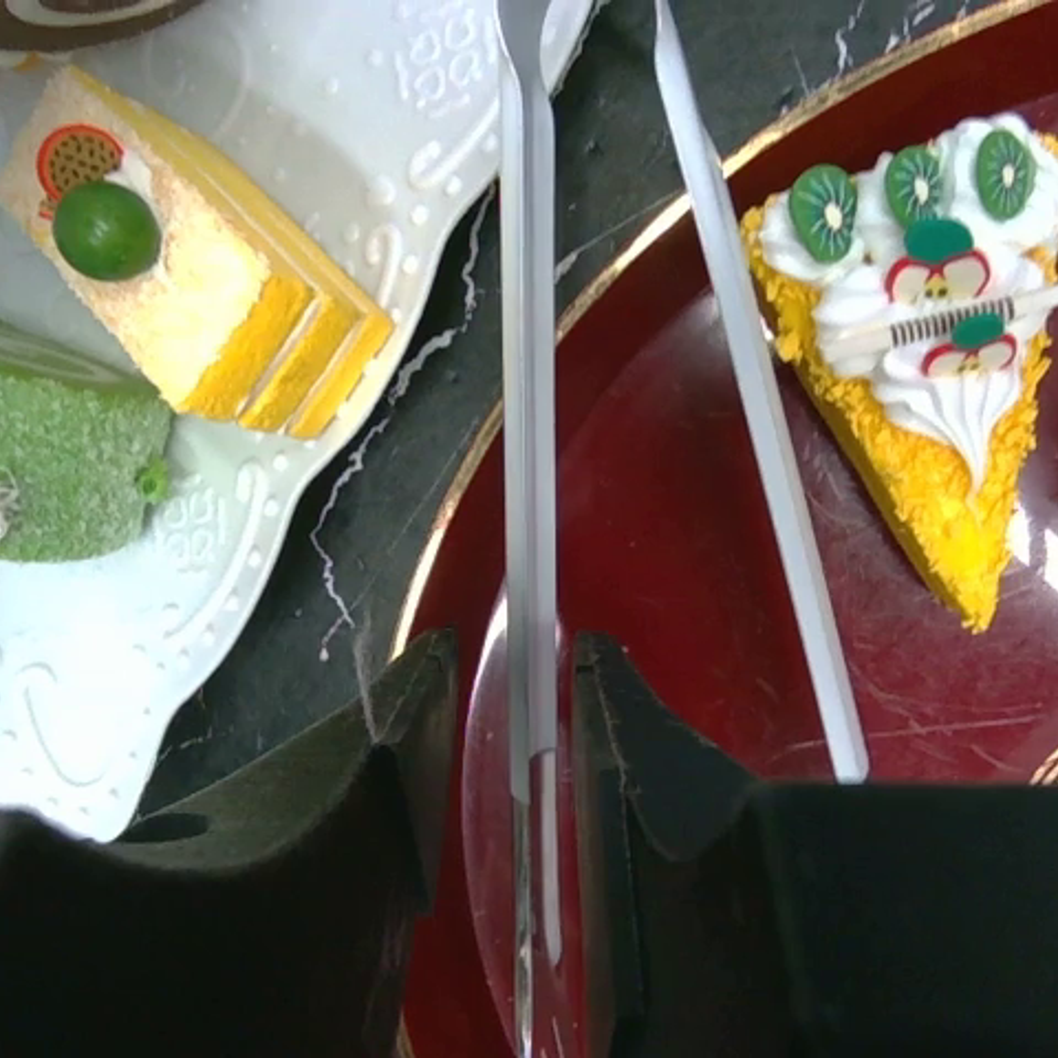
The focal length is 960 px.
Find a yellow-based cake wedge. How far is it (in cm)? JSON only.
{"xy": [241, 318], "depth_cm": 14.1}
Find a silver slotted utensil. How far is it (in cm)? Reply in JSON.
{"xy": [708, 192], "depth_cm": 13.4}
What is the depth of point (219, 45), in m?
0.186
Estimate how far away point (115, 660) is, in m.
0.202
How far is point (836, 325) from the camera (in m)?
0.135
